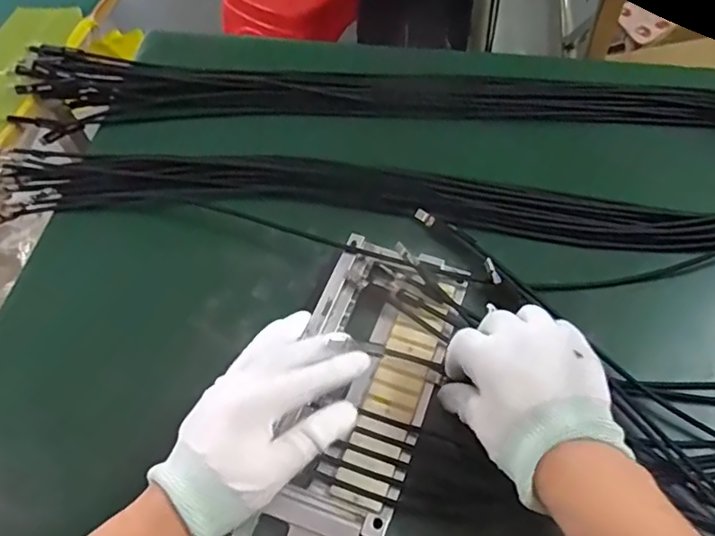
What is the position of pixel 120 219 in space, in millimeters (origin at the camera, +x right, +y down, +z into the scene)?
(-199, -40, 494)

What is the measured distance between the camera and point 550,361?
320mm

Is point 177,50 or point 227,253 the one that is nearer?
point 227,253

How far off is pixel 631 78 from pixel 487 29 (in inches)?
16.97

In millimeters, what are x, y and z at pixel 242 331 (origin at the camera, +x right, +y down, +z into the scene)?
(-86, 48, 435)

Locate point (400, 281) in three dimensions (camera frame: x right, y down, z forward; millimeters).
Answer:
(33, 10, 434)

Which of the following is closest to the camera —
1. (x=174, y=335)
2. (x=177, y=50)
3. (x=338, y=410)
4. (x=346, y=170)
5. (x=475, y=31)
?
(x=338, y=410)

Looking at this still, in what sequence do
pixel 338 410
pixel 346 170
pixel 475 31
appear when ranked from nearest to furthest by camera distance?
1. pixel 338 410
2. pixel 346 170
3. pixel 475 31

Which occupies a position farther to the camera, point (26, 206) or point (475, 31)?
point (475, 31)

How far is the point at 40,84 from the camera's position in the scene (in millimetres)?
551

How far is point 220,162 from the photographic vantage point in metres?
0.52

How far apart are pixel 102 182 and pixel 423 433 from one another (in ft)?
1.14

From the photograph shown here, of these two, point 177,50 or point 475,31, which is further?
point 475,31

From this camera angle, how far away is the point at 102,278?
0.47 metres

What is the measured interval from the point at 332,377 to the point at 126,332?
0.18 m

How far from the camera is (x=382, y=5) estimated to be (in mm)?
962

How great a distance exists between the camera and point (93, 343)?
444 millimetres

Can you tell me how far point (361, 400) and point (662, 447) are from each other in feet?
0.66

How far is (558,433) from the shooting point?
0.29 m

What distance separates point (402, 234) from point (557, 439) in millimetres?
229

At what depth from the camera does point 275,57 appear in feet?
2.08

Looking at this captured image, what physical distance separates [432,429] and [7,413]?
293mm

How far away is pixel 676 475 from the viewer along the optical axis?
353 millimetres
